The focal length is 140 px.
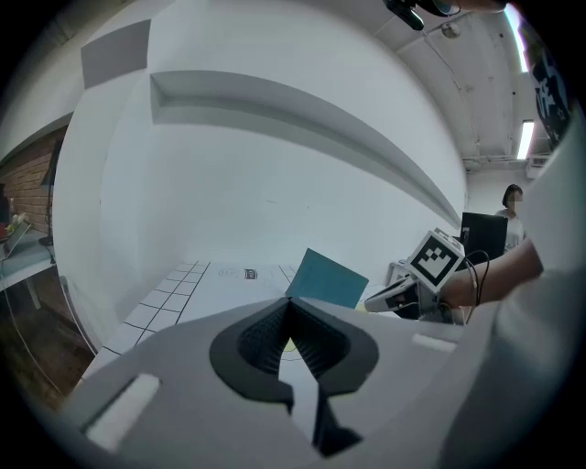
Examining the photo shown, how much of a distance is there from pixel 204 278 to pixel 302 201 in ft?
1.655

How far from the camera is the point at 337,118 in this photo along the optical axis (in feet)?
1.732

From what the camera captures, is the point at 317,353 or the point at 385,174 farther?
the point at 385,174

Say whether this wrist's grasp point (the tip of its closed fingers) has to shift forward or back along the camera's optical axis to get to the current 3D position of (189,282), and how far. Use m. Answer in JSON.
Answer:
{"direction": "forward", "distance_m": 0.241}

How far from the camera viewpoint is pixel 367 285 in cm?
51.5

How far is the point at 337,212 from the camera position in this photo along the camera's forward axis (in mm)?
708

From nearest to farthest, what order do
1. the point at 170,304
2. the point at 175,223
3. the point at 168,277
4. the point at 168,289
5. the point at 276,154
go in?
the point at 170,304 → the point at 168,289 → the point at 168,277 → the point at 175,223 → the point at 276,154

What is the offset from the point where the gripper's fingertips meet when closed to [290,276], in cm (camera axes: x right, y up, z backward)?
(-1.2, -11.8, -42.4)

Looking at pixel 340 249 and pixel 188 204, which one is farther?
pixel 340 249

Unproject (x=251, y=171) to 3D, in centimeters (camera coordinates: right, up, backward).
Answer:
(-16.8, 25.5, -53.4)

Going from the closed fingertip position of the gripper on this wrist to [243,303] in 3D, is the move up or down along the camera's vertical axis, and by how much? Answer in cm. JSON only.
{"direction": "down", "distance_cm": 12.7}

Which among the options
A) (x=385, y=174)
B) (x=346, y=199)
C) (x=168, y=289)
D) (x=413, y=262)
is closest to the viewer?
(x=413, y=262)

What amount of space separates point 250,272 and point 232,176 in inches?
15.40

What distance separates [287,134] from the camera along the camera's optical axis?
557 mm

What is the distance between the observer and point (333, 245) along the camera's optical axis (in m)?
0.731

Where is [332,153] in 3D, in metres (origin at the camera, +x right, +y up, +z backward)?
(0.214, 0.417, -0.648)

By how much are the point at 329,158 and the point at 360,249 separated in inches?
22.39

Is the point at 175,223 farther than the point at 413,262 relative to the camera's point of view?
Yes

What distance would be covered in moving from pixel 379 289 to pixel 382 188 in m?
0.680

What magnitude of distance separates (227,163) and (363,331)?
62.5cm

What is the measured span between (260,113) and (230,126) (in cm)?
15.2

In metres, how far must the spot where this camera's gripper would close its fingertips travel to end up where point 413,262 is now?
0.172

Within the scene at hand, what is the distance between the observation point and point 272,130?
1.743 feet

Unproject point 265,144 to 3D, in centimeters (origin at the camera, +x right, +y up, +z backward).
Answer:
(-11.2, 38.5, -53.4)

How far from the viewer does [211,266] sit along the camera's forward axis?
1.621ft

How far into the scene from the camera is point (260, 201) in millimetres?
566

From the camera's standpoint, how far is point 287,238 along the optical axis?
2.078 feet
